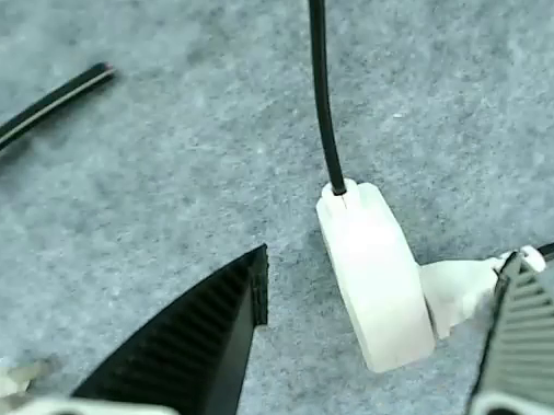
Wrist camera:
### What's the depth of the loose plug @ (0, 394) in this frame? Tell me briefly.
Estimated at 17.6 cm.

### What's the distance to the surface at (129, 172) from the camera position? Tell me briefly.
Roughly 13.4 cm.

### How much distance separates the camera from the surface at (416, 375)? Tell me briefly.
It's roughly 19.5 cm from the lens.

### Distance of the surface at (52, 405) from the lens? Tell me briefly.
7.7 cm or so.

